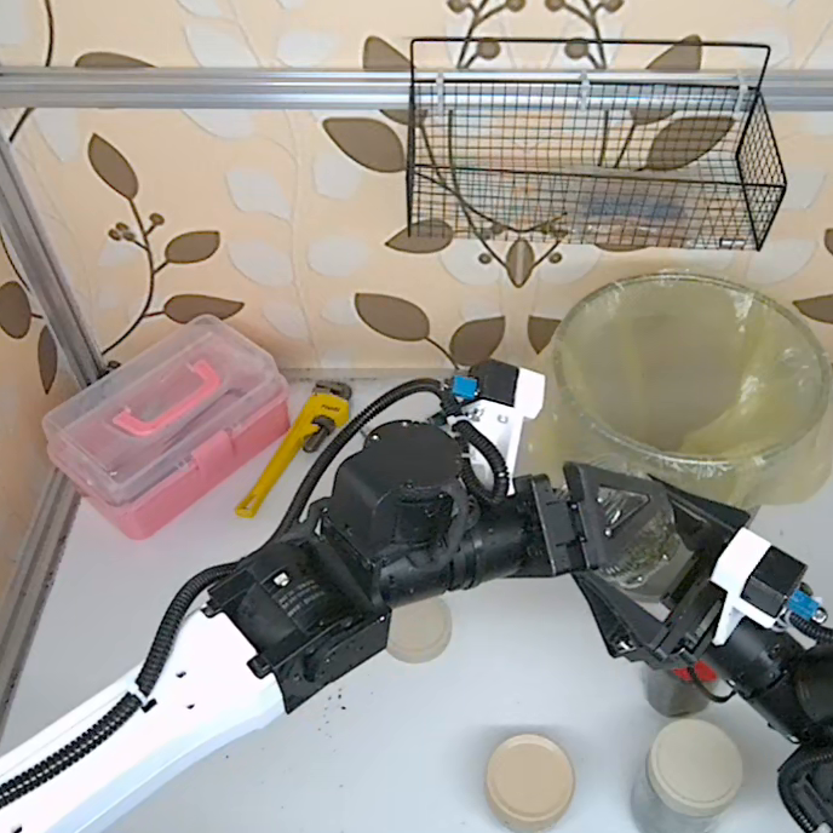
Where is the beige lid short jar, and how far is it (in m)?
(529, 781), 0.813 m
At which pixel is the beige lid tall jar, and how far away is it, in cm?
(693, 768), 76.0 cm
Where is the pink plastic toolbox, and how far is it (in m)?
(148, 441), 1.014 m
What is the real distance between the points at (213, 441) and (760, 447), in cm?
61.9
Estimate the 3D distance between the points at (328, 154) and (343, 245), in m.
0.124
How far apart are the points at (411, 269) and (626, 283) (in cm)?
31.4
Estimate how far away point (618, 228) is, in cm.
87.8
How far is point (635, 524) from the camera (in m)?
0.586
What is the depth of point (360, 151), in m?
1.005
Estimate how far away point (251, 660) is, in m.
0.473
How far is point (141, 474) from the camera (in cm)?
100.9
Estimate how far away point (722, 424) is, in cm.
91.8
